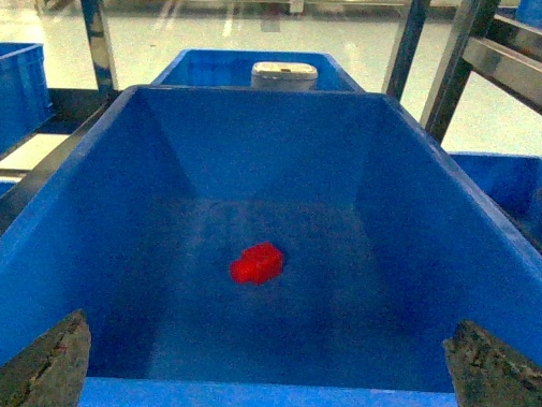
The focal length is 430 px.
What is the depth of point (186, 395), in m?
0.183
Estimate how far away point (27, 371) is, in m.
0.076
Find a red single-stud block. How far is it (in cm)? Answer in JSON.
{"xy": [260, 263], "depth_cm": 49.4}
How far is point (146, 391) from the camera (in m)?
0.184
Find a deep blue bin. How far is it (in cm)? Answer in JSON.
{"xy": [209, 68], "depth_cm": 97.2}
